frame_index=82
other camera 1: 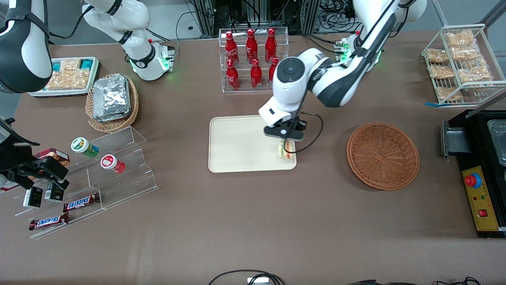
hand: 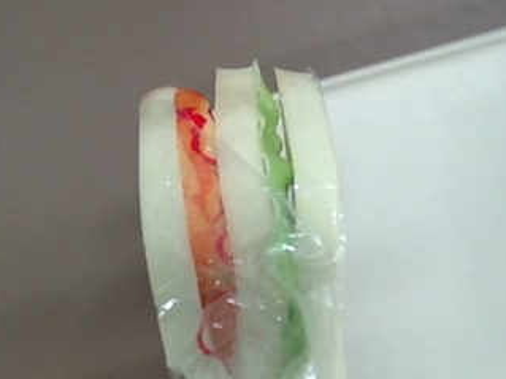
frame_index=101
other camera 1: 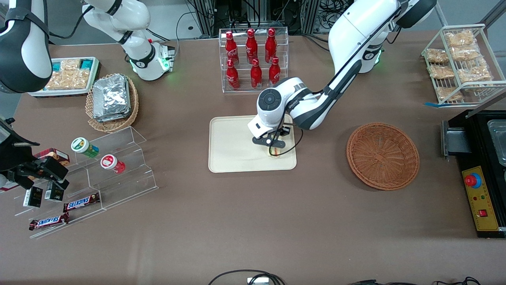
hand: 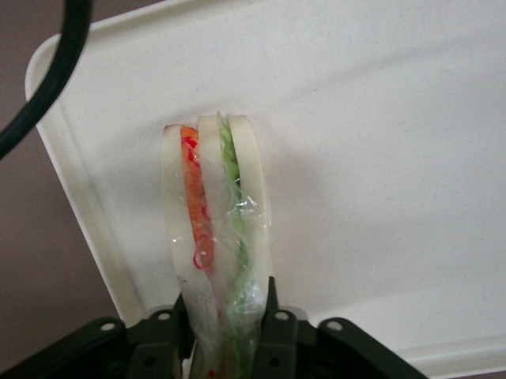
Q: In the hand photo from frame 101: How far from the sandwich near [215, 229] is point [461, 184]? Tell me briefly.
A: My estimate is 0.153 metres.
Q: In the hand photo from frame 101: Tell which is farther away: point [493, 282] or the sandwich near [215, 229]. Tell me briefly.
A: Point [493, 282] sits farther back.
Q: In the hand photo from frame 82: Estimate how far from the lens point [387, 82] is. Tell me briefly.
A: Somewhere near 0.322 metres.
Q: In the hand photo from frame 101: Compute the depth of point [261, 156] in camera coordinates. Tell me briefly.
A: The camera is 0.183 metres from point [261, 156].
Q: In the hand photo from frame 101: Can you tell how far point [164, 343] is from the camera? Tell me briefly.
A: Roughly 0.095 metres from the viewpoint.
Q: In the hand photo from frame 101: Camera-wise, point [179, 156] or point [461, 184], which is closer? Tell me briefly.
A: Closer: point [179, 156]
